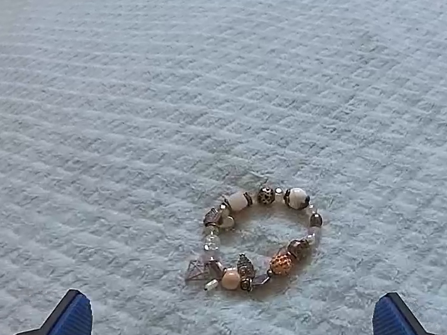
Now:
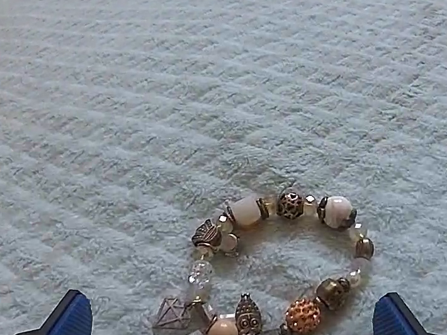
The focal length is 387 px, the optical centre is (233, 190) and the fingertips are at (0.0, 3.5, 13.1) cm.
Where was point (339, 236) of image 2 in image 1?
[299, 213]
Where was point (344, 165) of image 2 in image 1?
[299, 167]
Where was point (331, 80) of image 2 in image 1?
[288, 104]
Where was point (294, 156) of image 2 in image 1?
[265, 162]
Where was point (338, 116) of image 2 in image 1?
[294, 132]
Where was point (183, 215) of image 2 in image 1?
[195, 206]
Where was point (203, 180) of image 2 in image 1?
[205, 182]
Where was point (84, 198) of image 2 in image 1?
[120, 199]
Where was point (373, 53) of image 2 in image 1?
[319, 80]
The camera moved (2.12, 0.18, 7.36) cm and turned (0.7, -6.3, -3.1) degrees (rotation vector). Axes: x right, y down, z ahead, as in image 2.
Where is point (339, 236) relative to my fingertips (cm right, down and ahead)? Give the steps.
Same point in image 1: (299, 213)
Lens distortion: too large to triangulate
Depth by eye ≈ 13.7 cm
Right of the camera ≈ 3.9 cm
Down from the camera ≈ 1.7 cm
Offset = (right, down, depth) - fingertips = (3.9, 1.7, 13.7) - (0.0, 3.5, 13.1) = (3.9, -1.8, 0.6) cm
If I closed now, would that point be between the fingertips? maybe
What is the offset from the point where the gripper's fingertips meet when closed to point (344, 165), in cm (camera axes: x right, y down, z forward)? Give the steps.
Same point in image 1: (299, 167)
Lens distortion: small
With the camera's turn undone = (299, 167) rotated by (-0.7, 6.3, 3.1) degrees = (345, 176)
Parallax in y = 176 - 165 = 11 px
Pixels from centre = 176 - 190 = -14 px
Depth = (focal length · move down - pixels from centre · move ahead) / parallax = (387 · 0.18 - (-14) · 7.36) / 11 = (69.66 - (-103.04)) / 11 = 172.7 / 11 = 15.7 cm
Right of the camera = (x - centre x) · depth / focal length = (344 - 233) · 15.7 / 387 = 4.5 cm
Down from the camera = (y - centre y) · depth / focal length = (165 - 190) · 15.7 / 387 = -1.0 cm
Offset = (right, down, depth) - fingertips = (4.5, -1.0, 15.7) - (0.0, 3.5, 13.1) = (4.5, -4.5, 2.6) cm
If I closed now, would that point be between the fingertips? no
